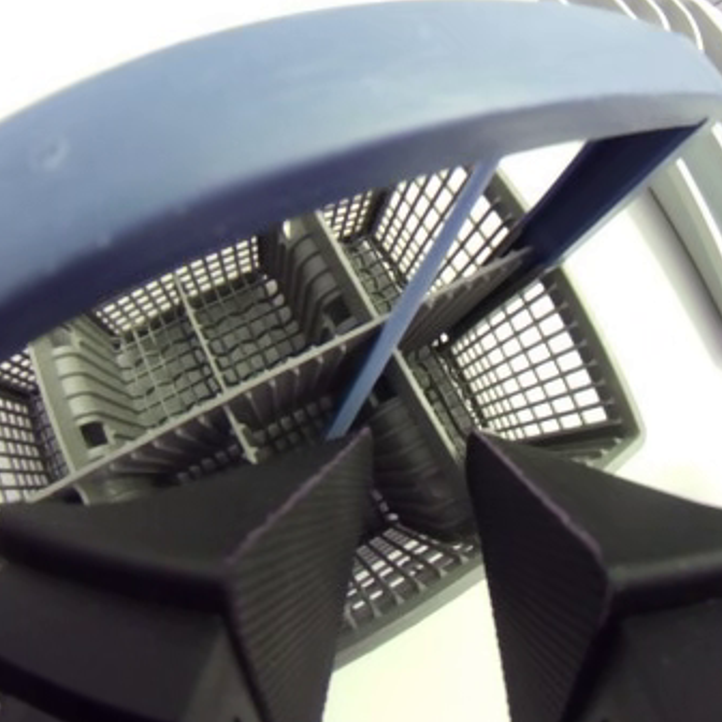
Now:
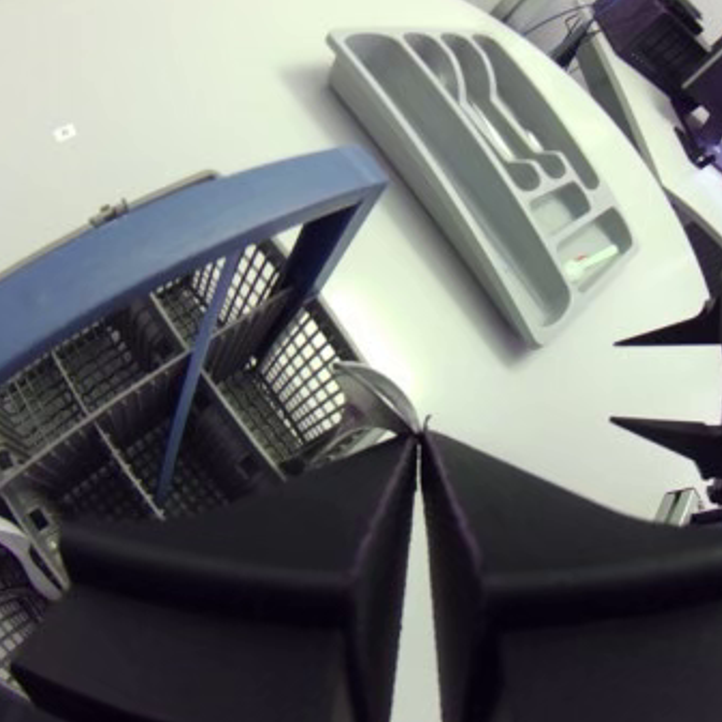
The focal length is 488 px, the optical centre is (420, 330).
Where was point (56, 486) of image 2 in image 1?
[166, 472]
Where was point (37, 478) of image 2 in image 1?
[147, 461]
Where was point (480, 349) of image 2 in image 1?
[698, 346]
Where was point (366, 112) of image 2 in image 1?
hidden
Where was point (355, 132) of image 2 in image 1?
hidden
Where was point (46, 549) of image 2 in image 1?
hidden
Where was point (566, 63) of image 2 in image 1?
out of view
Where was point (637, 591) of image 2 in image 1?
on the gripper
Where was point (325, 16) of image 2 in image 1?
out of view
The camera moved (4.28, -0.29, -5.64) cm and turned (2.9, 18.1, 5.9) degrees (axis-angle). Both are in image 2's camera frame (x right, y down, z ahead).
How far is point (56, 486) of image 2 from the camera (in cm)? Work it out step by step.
In image 1: (166, 472)
Lens distortion: too large to triangulate
Depth by eye ≈ 18.1 cm
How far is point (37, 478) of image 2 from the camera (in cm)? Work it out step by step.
In image 1: (147, 461)
Lens distortion: too large to triangulate
Depth by eye ≈ 15.0 cm
